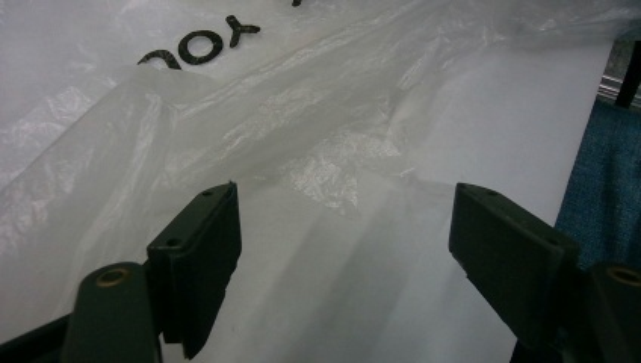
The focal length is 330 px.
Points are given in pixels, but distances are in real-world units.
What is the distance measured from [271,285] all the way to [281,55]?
0.130m

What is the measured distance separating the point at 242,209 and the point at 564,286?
0.387 ft

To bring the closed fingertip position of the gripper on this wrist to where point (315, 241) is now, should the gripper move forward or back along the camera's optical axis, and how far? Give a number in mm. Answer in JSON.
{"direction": "forward", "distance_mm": 25}

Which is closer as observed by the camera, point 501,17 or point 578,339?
point 578,339

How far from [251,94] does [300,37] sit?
0.166ft

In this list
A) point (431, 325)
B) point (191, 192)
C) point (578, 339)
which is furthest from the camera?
point (191, 192)

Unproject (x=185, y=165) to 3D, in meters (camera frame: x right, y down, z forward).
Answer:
(-0.066, -0.008, 0.161)

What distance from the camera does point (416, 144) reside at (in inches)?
6.17

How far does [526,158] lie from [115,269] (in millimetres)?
162

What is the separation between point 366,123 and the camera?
165 mm

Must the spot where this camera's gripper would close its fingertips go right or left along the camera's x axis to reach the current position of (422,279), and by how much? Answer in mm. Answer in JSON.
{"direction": "right", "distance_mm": 30}

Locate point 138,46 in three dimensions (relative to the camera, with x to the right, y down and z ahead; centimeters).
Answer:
(-11.4, -8.6, 20.5)

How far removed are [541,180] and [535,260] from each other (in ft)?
0.307

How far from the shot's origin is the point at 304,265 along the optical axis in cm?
13.4

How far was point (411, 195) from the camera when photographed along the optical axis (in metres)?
0.145

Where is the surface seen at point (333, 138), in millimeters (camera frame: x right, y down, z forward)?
(6, -21, 162)

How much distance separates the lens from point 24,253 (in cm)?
14.5

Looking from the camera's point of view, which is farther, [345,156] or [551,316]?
[345,156]

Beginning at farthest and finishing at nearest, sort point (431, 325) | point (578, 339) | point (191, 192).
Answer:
point (191, 192), point (431, 325), point (578, 339)

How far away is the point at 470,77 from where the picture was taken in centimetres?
17.3

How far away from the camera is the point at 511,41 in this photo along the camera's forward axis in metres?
0.183

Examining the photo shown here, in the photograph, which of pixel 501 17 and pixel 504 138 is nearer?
pixel 504 138

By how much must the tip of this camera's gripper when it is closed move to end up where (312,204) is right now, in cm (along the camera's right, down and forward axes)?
(-1.3, 0.3, 3.3)

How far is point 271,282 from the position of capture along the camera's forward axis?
132 millimetres

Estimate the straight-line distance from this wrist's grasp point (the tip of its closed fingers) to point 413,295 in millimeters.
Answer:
46

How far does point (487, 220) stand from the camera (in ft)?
0.271

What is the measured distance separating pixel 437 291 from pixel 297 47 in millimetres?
151
